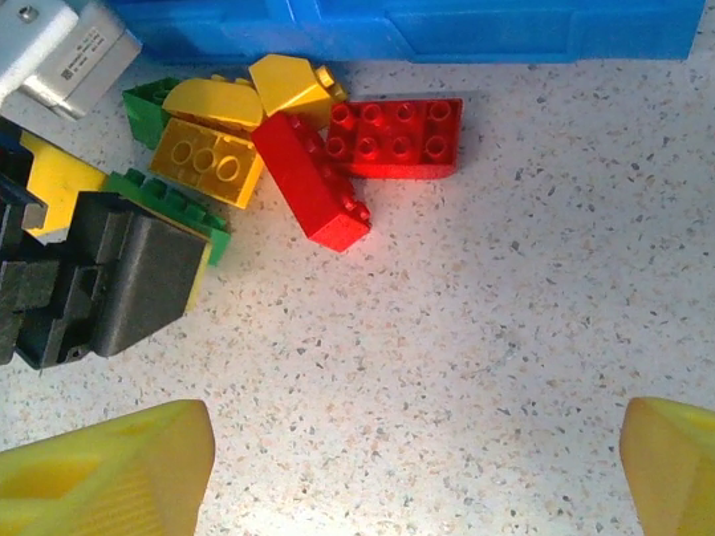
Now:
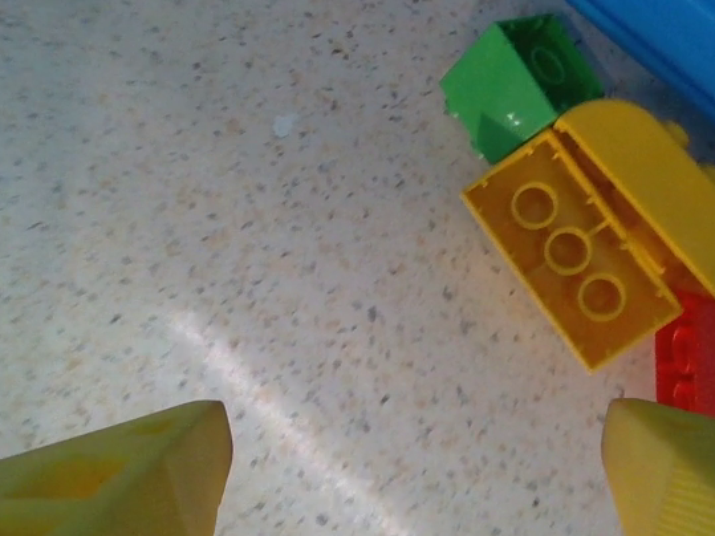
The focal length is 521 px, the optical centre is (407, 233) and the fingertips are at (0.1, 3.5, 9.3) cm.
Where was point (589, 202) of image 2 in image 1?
[202, 132]
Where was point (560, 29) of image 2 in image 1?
[174, 80]
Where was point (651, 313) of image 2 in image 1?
[250, 157]
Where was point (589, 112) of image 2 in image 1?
[171, 95]
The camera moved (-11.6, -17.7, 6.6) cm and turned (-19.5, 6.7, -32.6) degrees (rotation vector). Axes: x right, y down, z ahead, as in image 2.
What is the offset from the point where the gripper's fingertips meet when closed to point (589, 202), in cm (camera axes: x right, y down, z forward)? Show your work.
Match in image 1: (202, 132)
Lens distortion: small
Without the rotation = (202, 132) rotated by (19.5, -6.7, 32.6) degrees = (252, -221)
Parallax in y = -221 - 202 = -423 px
Pixels from centre = -221 - 233 = -454 px
Depth = (focal length * move down - pixels from centre * move ahead) / parallax = (521 * (-17.7) - (-454) * 6.6) / (-423) = (-9221.7 - (-2996.4)) / (-423) = -6225.3 / (-423) = 14.7 cm
Right of the camera = (x - centre x) * depth / focal length = (589 - 407) * 14.7 / 521 = 5.1 cm
Down from the camera = (y - centre y) * depth / focal length = (202 - 233) * 14.7 / 521 = -0.9 cm
Offset = (right, down, depth) - fingertips = (5.1, -0.9, 14.7) - (0.1, 3.5, 9.3) = (5.0, -4.4, 5.4) cm
Is that point where the fingertips would close? no
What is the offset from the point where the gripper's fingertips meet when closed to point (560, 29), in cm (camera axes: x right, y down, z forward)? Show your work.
Match in image 1: (174, 80)
Lens distortion: small
Without the rotation = (174, 80) rotated by (19.5, -6.7, 32.6) degrees = (251, -316)
Parallax in y = -316 - 29 = -345 px
Pixels from centre = -316 - 233 = -549 px
Depth = (focal length * move down - pixels from centre * move ahead) / parallax = (521 * (-17.7) - (-549) * 6.6) / (-345) = (-9221.7 - (-3623.4)) / (-345) = -5598.3 / (-345) = 16.2 cm
Right of the camera = (x - centre x) * depth / focal length = (560 - 407) * 16.2 / 521 = 4.8 cm
Down from the camera = (y - centre y) * depth / focal length = (29 - 233) * 16.2 / 521 = -6.3 cm
Offset = (right, down, depth) - fingertips = (4.8, -6.3, 16.2) - (0.1, 3.5, 9.3) = (4.7, -9.8, 6.9) cm
Is that point where the fingertips would close? no
